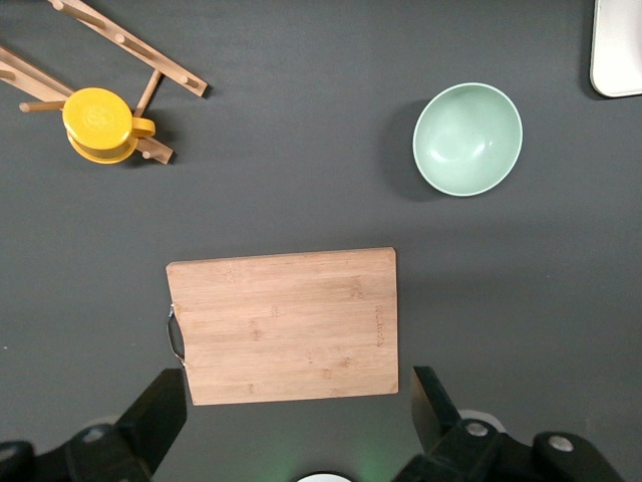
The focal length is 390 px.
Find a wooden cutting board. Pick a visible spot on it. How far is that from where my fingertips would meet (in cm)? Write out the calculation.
Where the fingertips would meet: pixel (299, 392), depth ≈ 16.4 cm
Wooden cutting board: pixel (284, 326), depth ≈ 58.3 cm
Forward = object depth - fingertip depth = 58.3 - 16.4 = 41.9 cm
Right of the fingertips ≈ -4.9 cm
Down from the fingertips ≈ 6.0 cm
Total distance = √(forward² + right² + down²) = √(41.9² + (-4.9)² + 6.0²) = 42.6 cm
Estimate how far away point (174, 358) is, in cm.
61.1
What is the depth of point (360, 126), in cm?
52.0
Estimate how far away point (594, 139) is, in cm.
52.5
